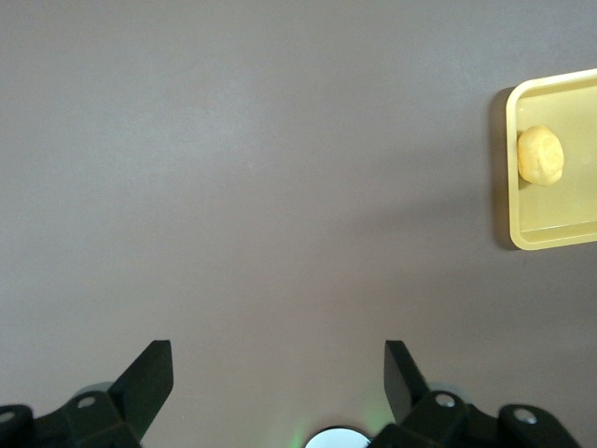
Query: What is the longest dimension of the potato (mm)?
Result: 87
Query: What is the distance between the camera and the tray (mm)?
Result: 587
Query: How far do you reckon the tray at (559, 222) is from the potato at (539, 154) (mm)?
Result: 135
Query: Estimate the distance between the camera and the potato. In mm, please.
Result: 529
